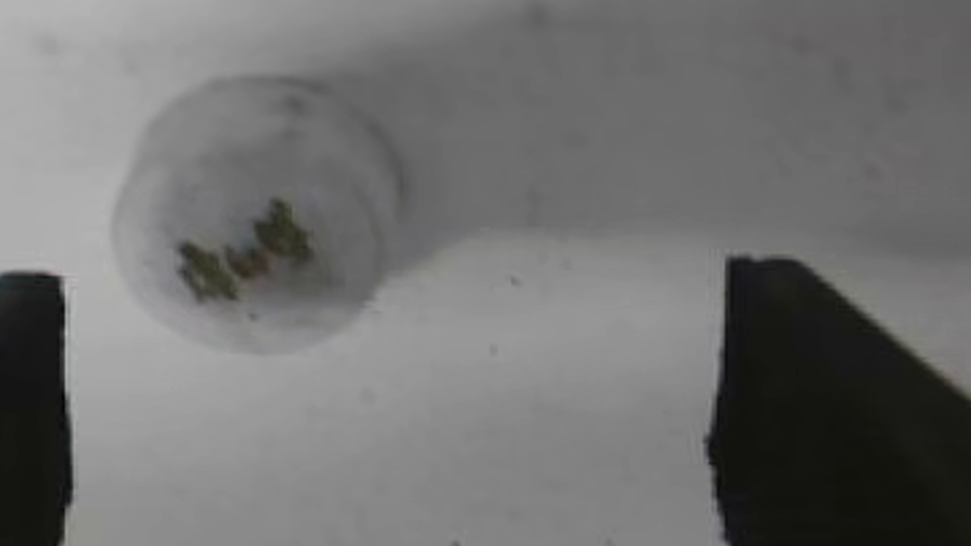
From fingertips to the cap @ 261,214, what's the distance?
about 3.7 centimetres
